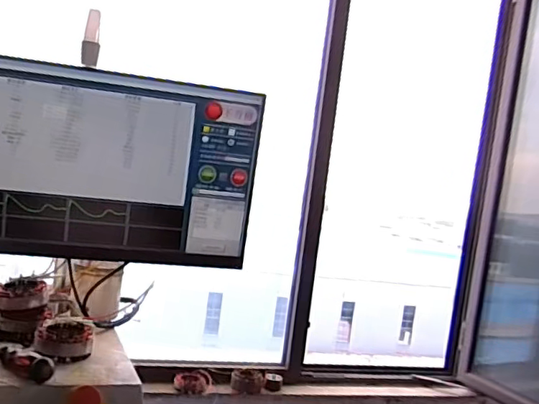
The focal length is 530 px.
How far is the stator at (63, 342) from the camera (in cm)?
81.5
